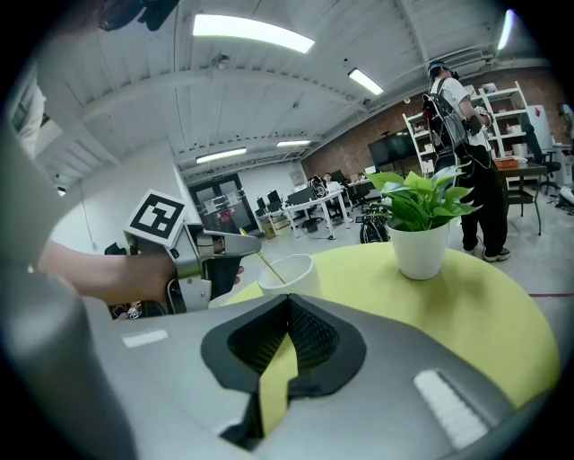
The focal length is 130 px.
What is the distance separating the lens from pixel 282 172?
492.1 centimetres

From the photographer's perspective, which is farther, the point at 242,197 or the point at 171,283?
the point at 242,197

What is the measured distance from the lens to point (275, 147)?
13.936 feet

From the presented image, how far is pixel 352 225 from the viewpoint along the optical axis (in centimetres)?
262.9

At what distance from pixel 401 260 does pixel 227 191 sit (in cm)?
484.4

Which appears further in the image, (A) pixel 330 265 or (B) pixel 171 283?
(A) pixel 330 265

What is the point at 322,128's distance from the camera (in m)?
3.875

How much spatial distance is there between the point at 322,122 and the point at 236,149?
2780 millimetres

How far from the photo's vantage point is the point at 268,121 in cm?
276.2

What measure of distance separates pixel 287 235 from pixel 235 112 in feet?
10.222

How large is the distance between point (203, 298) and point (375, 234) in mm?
1669

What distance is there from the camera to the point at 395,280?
203 mm

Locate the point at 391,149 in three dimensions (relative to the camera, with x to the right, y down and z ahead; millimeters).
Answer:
(2708, -2064, 2760)

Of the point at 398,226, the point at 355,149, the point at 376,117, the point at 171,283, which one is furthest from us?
the point at 355,149

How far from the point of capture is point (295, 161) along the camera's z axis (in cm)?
513.7

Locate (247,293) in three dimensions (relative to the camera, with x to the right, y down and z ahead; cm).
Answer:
(-11.9, 19.1, 36.7)

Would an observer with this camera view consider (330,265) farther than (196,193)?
No

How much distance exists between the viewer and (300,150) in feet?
15.639

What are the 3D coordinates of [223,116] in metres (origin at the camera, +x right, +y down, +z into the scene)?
(-1.240, -2.140, 2.014)

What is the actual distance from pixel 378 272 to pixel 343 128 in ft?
16.483

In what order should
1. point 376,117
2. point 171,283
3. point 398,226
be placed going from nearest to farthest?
1. point 171,283
2. point 398,226
3. point 376,117

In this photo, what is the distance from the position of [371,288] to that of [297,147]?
538.3cm

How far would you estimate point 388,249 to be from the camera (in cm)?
29.9
